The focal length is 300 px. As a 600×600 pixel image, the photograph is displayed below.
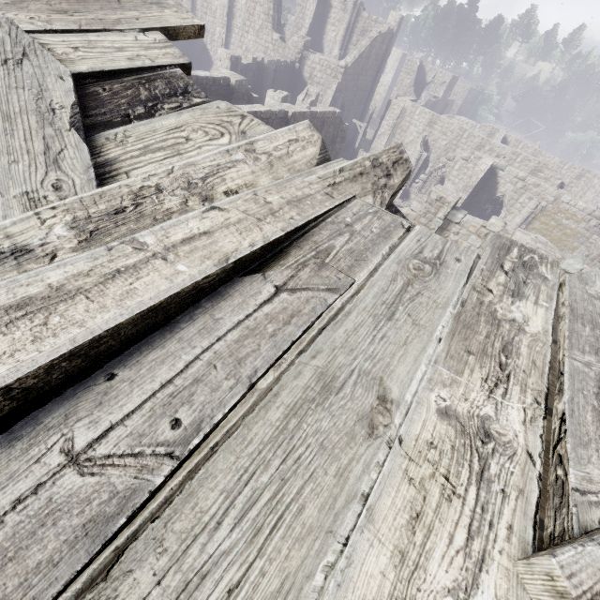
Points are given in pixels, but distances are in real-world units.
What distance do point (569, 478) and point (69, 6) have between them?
5.31 metres

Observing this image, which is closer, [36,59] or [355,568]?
[355,568]

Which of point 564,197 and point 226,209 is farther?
point 564,197

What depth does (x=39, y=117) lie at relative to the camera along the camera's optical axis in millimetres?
2221

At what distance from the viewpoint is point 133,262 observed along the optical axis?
1582 mm

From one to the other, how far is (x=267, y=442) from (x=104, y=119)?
9.74 ft

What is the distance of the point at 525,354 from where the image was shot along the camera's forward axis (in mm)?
1731

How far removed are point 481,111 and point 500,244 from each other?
77425 mm

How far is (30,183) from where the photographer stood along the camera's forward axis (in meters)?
2.02

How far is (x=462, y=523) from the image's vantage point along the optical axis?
1096 millimetres

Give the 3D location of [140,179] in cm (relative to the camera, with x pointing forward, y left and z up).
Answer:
(229, 122, 92)

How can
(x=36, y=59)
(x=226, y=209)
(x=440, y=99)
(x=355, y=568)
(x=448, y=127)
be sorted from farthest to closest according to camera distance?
1. (x=440, y=99)
2. (x=448, y=127)
3. (x=36, y=59)
4. (x=226, y=209)
5. (x=355, y=568)

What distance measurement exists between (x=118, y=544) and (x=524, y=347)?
6.98 feet

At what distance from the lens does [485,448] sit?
1.31 m

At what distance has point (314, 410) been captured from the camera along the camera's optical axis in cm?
134

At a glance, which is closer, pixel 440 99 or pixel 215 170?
pixel 215 170

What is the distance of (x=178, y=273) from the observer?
5.19 feet

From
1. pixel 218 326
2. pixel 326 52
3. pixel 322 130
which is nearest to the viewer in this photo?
pixel 218 326

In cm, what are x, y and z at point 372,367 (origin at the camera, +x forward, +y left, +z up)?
(154, -37, -35)

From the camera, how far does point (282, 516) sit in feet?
3.46

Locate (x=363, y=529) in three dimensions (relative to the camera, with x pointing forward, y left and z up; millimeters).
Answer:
(1046, -221, -799)

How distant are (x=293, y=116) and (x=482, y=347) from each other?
18.7 metres

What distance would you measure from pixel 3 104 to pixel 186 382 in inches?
102
